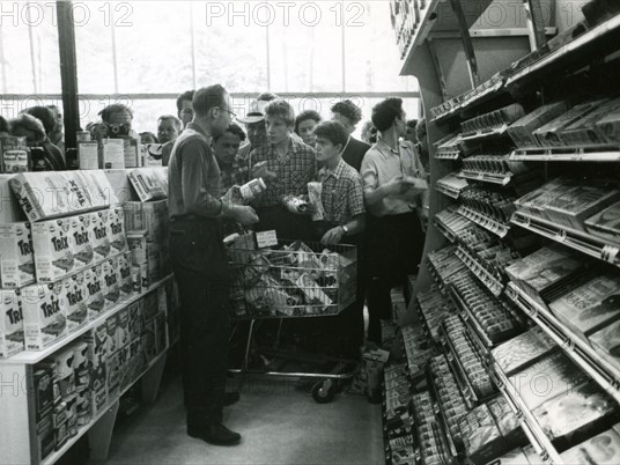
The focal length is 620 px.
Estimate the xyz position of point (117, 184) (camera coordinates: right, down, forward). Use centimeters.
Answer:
(-121, -30, 390)

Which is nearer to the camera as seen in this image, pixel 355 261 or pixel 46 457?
pixel 46 457

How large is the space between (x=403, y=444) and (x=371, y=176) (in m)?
2.04

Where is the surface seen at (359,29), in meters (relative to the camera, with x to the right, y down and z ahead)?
(0.97, -3.98, 12.10)

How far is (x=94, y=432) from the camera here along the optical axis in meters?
3.47

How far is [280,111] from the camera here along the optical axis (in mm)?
4406

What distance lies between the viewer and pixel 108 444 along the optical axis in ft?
11.4

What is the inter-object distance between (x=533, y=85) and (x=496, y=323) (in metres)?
0.90

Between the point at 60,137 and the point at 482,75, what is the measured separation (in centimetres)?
418

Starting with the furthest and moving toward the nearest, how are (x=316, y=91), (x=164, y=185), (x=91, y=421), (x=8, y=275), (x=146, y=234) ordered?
(x=316, y=91)
(x=164, y=185)
(x=146, y=234)
(x=91, y=421)
(x=8, y=275)

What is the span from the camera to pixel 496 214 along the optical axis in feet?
8.55

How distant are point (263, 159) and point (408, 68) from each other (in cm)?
128

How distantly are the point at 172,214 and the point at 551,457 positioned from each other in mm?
2653

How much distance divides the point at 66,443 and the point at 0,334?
27.2 inches

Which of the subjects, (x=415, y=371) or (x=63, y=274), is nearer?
(x=63, y=274)

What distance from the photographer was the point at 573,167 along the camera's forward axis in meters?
2.21

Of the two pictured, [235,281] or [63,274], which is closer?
[63,274]

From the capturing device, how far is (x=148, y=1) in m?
11.3

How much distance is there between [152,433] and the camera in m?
3.81

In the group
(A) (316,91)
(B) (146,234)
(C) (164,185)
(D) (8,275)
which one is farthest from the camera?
(A) (316,91)

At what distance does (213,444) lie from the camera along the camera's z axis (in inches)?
144

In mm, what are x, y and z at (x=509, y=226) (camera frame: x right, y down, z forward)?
(761, -24, 2342)

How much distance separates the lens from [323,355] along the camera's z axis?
4671 millimetres
